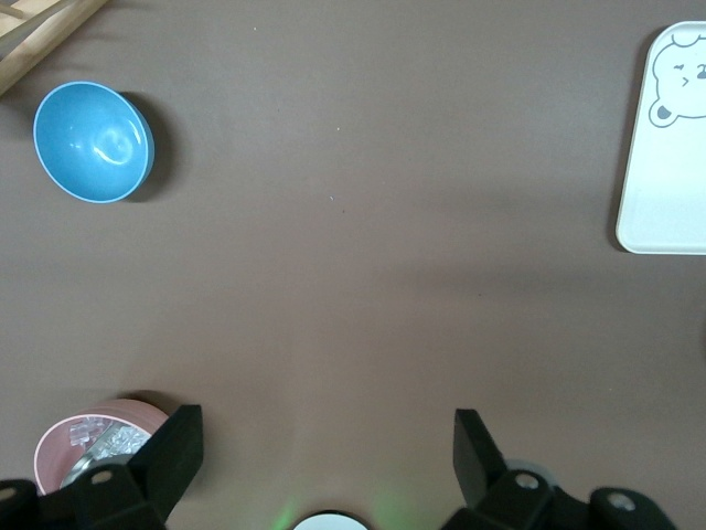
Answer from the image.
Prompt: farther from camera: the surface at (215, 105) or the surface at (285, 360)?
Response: The surface at (285, 360).

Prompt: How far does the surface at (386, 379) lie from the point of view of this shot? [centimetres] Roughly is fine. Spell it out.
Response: Sixty-two centimetres.

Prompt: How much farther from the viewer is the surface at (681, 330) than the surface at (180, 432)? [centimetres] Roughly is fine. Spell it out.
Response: Forty-six centimetres.

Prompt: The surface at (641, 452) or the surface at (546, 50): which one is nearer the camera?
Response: The surface at (546, 50).

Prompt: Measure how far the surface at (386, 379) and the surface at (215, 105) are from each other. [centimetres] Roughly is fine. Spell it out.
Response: Forty-three centimetres.

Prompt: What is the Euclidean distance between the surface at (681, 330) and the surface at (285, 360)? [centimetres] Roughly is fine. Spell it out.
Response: Fifty-six centimetres.

